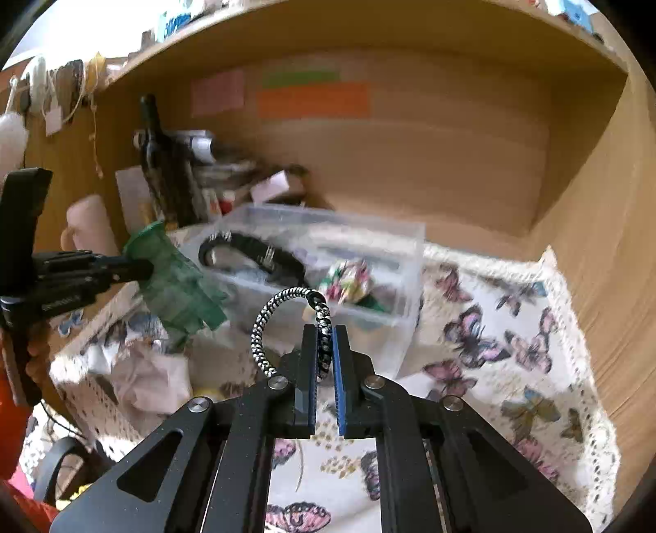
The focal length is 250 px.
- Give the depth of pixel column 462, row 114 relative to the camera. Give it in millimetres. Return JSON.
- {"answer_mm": 295}
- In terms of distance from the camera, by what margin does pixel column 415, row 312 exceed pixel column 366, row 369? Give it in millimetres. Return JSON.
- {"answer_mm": 82}
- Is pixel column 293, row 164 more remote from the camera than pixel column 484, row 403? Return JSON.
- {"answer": true}
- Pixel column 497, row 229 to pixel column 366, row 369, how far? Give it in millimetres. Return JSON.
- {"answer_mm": 428}
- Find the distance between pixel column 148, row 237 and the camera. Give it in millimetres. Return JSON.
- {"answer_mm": 182}
